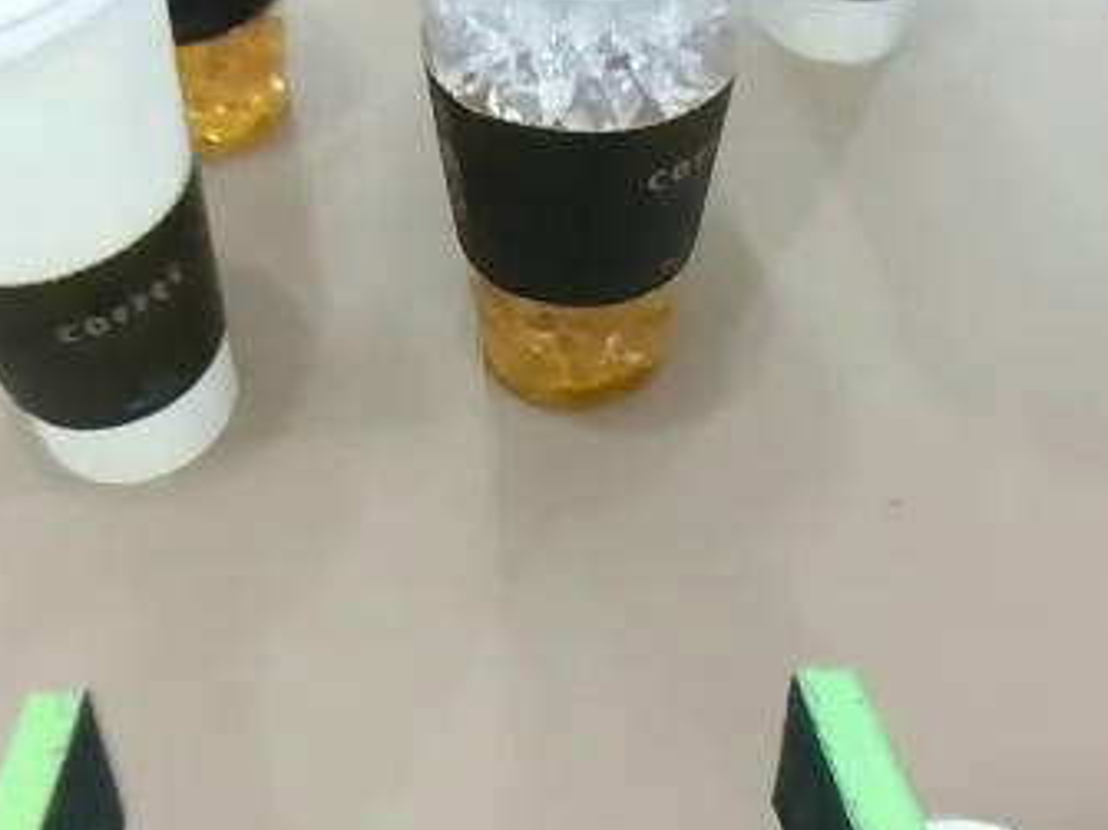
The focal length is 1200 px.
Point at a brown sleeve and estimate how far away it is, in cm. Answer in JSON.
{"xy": [580, 196], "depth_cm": 27.3}
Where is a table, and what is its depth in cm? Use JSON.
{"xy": [1003, 448], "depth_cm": 33.5}
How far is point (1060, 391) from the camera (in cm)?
34.9
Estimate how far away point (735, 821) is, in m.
0.263
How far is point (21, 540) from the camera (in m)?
0.311
